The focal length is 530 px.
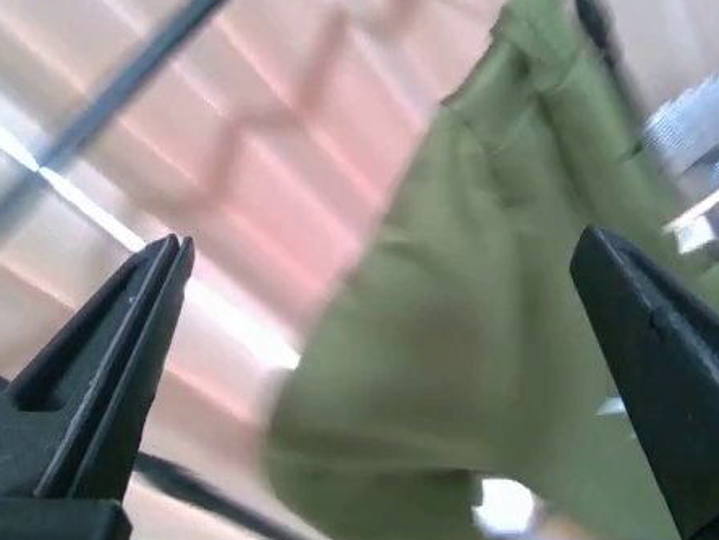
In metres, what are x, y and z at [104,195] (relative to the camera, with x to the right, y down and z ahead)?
(-0.275, -0.080, 0.555)

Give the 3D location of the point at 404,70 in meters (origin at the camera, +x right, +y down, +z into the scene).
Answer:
(0.059, -0.275, 0.730)

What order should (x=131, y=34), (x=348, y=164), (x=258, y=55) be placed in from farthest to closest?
1. (x=348, y=164)
2. (x=258, y=55)
3. (x=131, y=34)

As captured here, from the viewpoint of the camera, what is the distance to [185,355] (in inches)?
28.20

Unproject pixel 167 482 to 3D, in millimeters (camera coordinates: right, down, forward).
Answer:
(-194, 214, 521)

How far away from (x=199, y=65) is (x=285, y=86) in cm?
12.4

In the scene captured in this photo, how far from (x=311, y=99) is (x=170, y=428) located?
0.495 m

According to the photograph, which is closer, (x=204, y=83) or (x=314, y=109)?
(x=204, y=83)

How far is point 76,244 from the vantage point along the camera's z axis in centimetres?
57.6

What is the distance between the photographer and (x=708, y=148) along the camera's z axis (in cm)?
99.6

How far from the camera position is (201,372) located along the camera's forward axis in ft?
2.430

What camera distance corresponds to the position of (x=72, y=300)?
0.632m

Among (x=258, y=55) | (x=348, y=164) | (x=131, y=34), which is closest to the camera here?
(x=131, y=34)

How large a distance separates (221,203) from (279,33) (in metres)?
0.222

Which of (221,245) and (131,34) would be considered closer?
(131,34)

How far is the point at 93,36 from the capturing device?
537 mm

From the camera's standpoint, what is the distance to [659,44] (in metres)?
1.005

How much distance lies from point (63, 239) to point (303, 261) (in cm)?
31.5

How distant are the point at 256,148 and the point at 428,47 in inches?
12.12

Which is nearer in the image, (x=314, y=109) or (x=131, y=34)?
(x=131, y=34)

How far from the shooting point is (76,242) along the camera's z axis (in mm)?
574

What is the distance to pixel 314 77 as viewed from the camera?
2.225ft

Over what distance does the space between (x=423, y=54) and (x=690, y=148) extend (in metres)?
0.575
